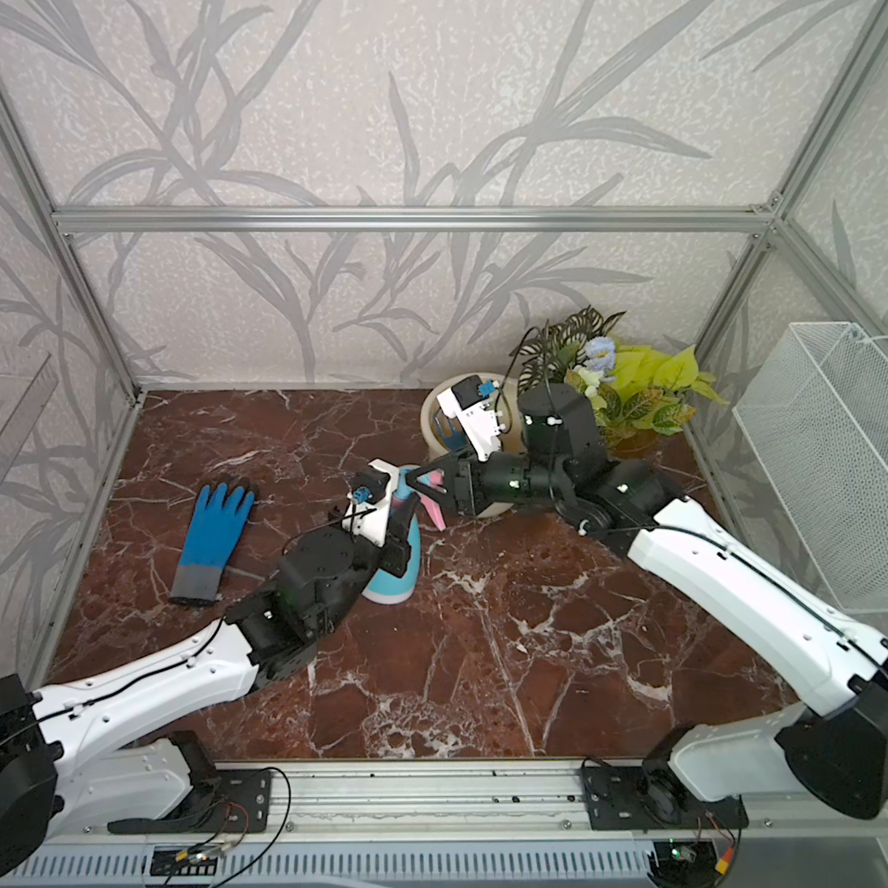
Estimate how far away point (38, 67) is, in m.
0.80
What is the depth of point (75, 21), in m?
0.77
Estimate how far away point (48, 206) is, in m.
0.94
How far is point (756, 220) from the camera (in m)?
0.96
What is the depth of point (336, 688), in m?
0.85
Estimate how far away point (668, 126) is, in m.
0.88
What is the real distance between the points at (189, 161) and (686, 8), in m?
0.73
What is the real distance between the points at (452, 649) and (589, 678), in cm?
20.4
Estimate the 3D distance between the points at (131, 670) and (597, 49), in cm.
94.3
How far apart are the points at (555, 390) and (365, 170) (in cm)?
54.9
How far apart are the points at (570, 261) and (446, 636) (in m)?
0.69
